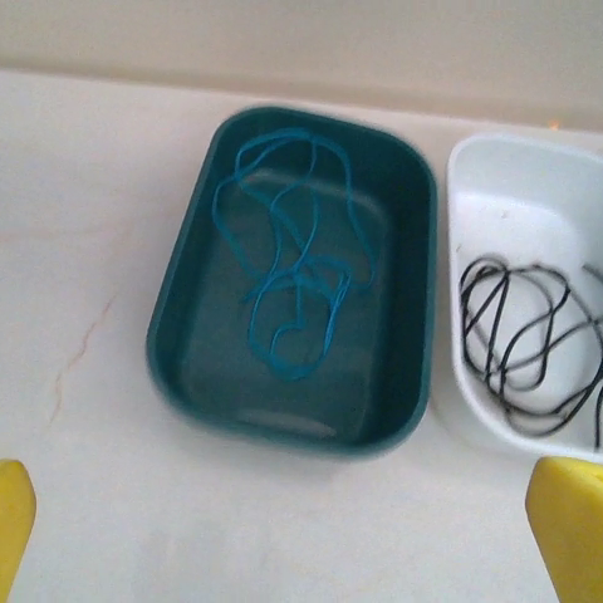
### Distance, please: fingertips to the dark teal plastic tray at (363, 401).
Roughly 0.255 meters

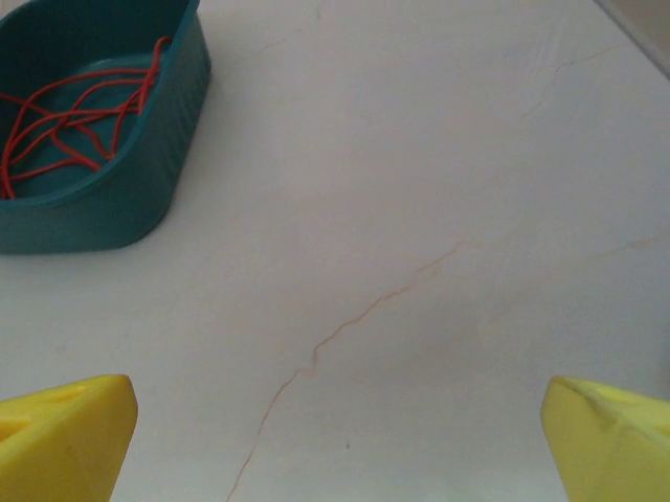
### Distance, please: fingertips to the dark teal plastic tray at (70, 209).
Roughly 0.195 meters

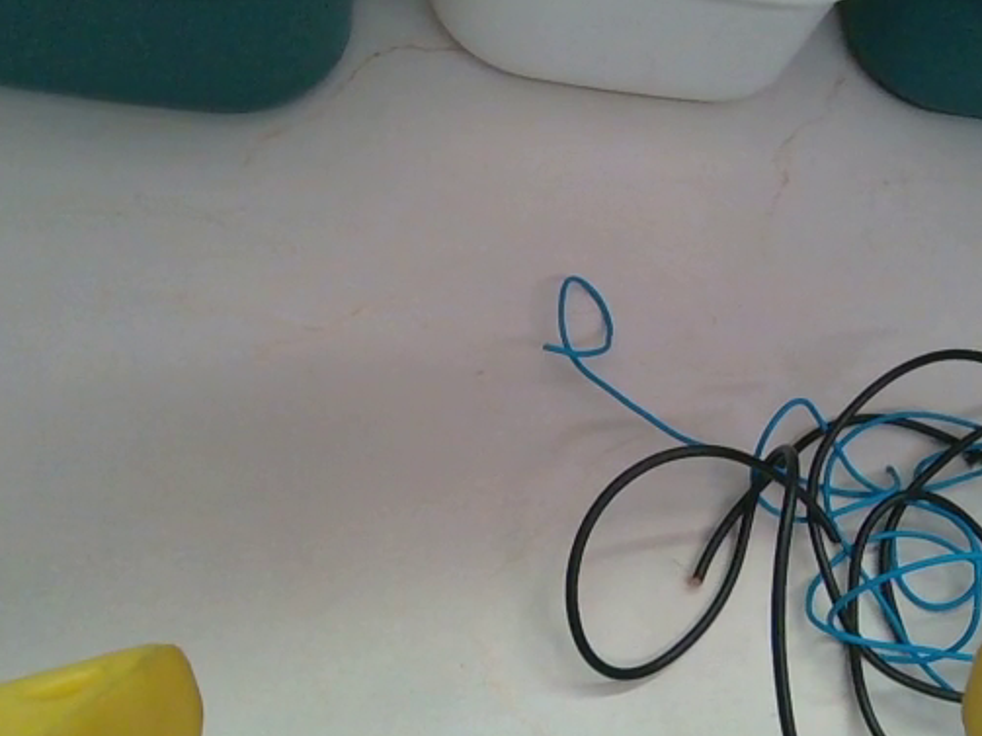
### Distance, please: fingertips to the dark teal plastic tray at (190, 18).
Roughly 0.203 meters

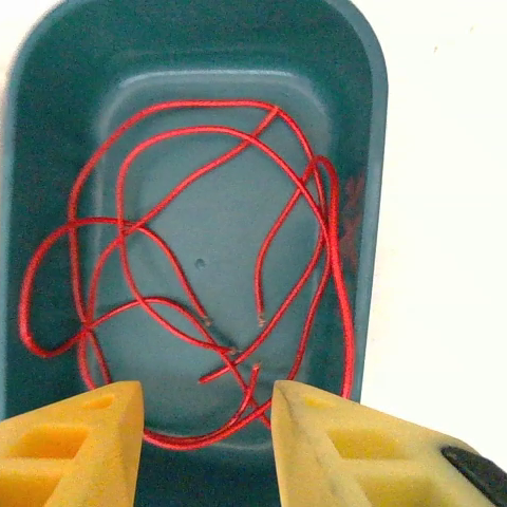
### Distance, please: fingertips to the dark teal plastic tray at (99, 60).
Roughly 0.189 meters

